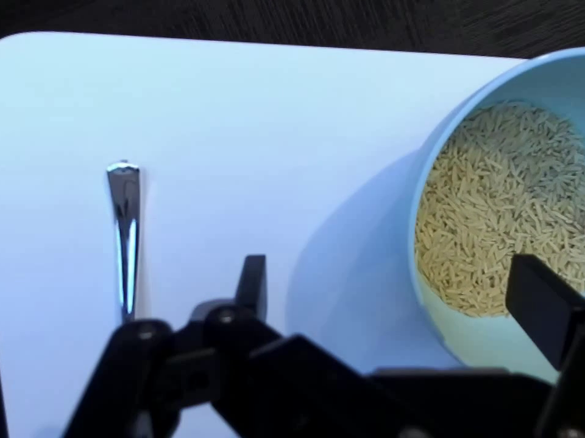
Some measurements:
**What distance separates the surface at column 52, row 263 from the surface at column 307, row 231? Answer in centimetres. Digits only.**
13.7

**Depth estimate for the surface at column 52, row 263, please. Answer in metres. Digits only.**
0.240

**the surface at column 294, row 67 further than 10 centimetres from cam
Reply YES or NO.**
YES

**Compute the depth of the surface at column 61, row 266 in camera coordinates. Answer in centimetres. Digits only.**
24.1

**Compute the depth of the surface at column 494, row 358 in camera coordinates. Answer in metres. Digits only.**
0.224

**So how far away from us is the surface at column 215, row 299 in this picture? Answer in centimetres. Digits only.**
25.2

